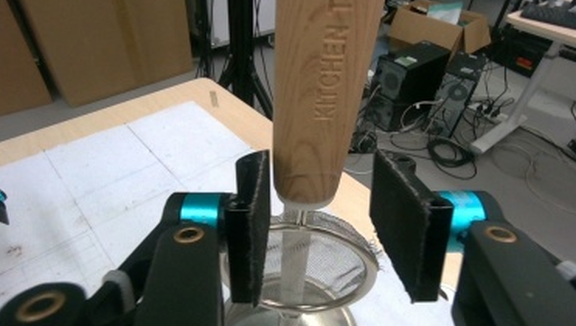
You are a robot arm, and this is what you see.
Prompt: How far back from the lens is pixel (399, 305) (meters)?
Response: 0.36 m

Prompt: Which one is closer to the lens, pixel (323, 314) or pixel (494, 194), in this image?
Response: Pixel (323, 314)

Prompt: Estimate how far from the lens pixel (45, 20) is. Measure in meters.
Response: 1.47 m

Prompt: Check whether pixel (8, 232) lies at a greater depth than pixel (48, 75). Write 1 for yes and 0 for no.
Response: 0

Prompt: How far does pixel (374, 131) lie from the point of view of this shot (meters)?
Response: 1.76 m

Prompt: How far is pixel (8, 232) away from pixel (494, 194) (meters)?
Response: 1.60 m

